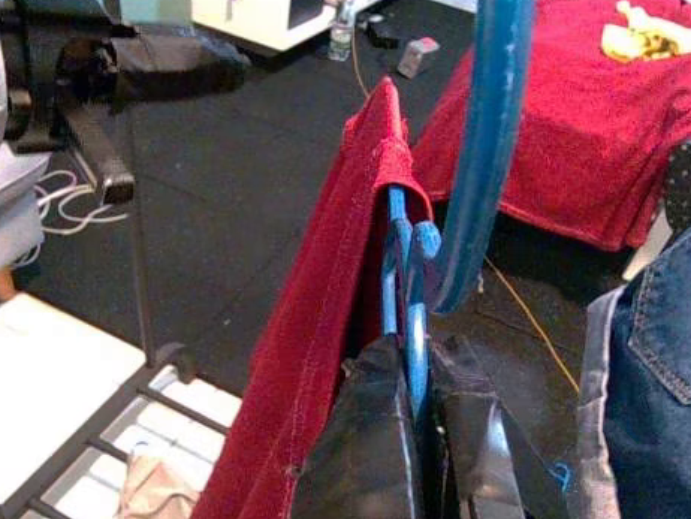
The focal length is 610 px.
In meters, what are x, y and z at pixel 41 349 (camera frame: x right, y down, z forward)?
(-0.540, 0.159, 1.062)

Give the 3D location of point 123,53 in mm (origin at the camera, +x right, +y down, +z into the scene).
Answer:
(-92, -85, 251)

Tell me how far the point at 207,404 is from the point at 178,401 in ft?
0.16

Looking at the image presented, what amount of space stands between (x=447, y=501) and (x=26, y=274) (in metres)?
1.31

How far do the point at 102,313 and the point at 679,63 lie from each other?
123.1cm

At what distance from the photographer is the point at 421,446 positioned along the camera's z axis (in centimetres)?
8.1

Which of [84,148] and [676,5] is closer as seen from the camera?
[84,148]

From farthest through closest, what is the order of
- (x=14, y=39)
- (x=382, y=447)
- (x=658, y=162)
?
(x=658, y=162), (x=14, y=39), (x=382, y=447)

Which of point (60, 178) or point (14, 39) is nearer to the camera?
point (14, 39)

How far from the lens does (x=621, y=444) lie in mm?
344

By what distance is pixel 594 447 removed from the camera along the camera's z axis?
14.09 inches

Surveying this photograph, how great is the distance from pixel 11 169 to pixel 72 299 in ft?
1.06

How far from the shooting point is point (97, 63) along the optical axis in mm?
247

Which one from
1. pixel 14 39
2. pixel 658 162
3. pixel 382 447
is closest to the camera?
pixel 382 447

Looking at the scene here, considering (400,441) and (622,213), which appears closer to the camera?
(400,441)

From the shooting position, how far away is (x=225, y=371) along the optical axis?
1.09 metres

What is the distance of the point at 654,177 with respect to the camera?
1122 millimetres

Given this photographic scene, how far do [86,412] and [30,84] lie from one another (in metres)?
0.88

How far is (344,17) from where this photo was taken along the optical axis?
2105mm

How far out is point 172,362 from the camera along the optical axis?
97.4 centimetres

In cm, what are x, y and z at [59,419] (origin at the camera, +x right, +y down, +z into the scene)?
(-46.2, 25.8, 96.1)

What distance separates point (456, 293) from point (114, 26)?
0.23 meters

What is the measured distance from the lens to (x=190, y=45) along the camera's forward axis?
273mm
